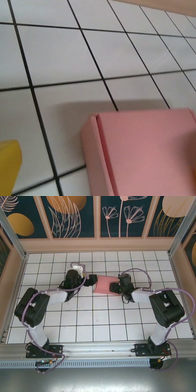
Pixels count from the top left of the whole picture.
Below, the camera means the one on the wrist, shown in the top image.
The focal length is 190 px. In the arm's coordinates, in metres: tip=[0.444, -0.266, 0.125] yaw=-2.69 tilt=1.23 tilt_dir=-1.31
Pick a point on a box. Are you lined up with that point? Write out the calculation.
Box: at (148, 152)
Where the gripper would land if lowered straight down: (51, 192)
Offset right in the image ≈ 0.082 m
Offset up in the image ≈ 0.036 m
Image right, in the arm's axes = (cos(yaw), sin(yaw)) = (cos(-2.69), sin(-2.69)) = (-0.900, -0.436)
Image up, in the arm's axes = (-sin(yaw), cos(yaw)) = (0.436, -0.900)
Move = offset right × image right + offset up × image up = 0.082 × (-0.900, -0.436) + 0.036 × (0.436, -0.900) = (-0.058, -0.068) m
Target = tip + move = (0.444, -0.266) + (-0.058, -0.068) = (0.386, -0.334) m
Length of the move = √((-0.058)² + (-0.068)²) = 0.089 m
Lined up (within 0.02 m)? 0.089 ≥ 0.02, so no
